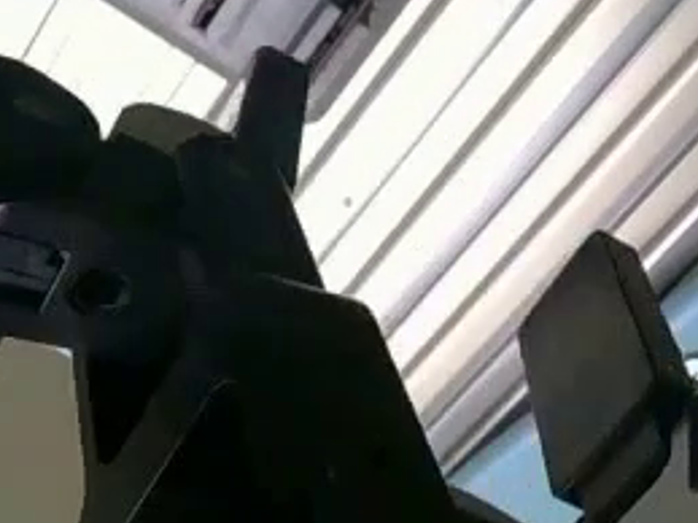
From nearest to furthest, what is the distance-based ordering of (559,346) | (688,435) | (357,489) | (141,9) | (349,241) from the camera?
1. (357,489)
2. (688,435)
3. (559,346)
4. (141,9)
5. (349,241)

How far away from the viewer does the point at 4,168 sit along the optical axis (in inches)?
3.81

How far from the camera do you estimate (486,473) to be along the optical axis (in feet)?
1.336

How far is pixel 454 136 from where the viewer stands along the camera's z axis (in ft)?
1.215

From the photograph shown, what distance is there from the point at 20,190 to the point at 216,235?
0.063 ft

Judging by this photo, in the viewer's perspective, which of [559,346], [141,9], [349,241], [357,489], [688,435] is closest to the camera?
[357,489]

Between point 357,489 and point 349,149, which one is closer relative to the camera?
point 357,489

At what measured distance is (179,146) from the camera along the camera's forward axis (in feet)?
0.388

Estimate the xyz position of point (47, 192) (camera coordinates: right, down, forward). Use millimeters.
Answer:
(-28, -6, 101)

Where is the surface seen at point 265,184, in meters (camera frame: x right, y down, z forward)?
(-0.009, -0.009, 0.118)

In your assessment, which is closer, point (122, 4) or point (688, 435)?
point (688, 435)

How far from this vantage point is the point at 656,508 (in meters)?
0.108

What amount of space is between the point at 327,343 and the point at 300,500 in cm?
2.0

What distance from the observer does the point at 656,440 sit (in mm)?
120

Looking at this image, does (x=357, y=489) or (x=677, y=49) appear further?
(x=677, y=49)

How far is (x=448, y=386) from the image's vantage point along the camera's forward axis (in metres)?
0.425

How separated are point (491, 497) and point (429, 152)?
0.449 ft

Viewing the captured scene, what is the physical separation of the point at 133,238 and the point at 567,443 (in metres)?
0.063

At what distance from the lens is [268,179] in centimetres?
11.9

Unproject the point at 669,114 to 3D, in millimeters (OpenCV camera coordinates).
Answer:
(111, -51, 363)

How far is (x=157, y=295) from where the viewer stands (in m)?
0.103

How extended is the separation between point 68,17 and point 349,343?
0.952 feet
